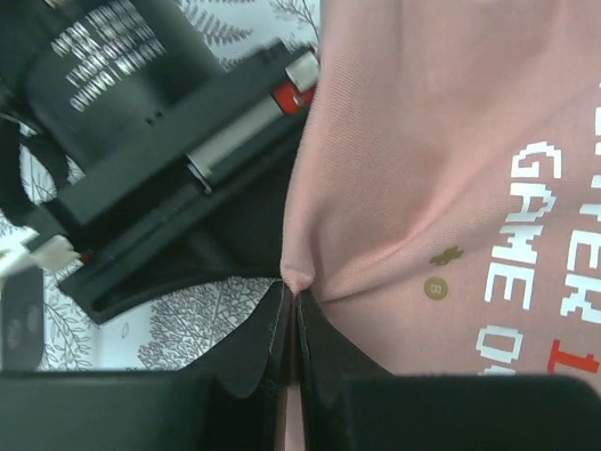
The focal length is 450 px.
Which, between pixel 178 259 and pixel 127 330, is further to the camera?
pixel 127 330

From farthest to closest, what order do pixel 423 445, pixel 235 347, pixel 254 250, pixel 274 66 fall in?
pixel 254 250 > pixel 274 66 > pixel 235 347 > pixel 423 445

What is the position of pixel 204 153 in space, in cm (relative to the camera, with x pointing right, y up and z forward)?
(-2.5, 1.9, 11.9)

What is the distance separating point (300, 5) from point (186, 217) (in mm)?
129

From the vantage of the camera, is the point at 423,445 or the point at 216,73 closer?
the point at 423,445

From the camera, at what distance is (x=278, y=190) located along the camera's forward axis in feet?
0.48

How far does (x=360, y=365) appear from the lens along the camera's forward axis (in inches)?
3.20

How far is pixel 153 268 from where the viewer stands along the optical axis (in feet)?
0.44

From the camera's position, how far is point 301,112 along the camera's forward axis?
12.8 centimetres

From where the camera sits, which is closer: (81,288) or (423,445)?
(423,445)

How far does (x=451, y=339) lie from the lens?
0.499 ft

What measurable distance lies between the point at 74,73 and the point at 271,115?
0.175ft

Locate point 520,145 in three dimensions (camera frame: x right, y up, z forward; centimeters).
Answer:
(7.2, 2.6, 14.7)

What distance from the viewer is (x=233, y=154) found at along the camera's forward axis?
122 mm

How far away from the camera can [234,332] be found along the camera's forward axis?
0.10 m

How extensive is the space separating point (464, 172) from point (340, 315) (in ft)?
0.21

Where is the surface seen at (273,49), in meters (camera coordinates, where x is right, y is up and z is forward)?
(-0.008, 0.048, 0.124)

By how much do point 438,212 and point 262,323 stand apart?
0.258ft

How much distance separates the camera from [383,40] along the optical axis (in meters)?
0.14

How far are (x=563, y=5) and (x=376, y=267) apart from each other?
0.380ft

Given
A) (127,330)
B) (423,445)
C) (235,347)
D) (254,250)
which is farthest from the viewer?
(127,330)

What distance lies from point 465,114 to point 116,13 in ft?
0.38

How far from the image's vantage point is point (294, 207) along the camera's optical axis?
0.463 ft
